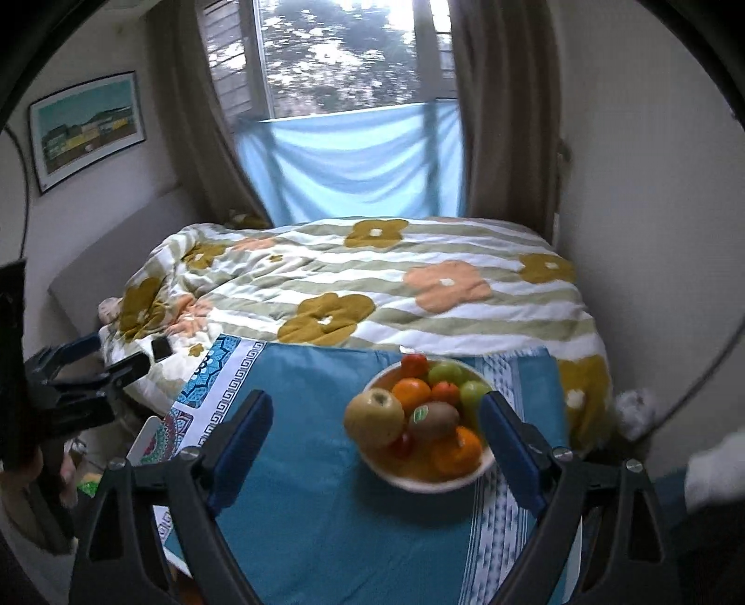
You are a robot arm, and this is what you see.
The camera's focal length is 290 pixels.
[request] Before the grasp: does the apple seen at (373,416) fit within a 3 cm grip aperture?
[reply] No.
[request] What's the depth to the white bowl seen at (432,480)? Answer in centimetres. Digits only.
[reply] 30
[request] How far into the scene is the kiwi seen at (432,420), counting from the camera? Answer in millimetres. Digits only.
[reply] 303
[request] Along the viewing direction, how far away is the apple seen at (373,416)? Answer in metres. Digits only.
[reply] 0.30
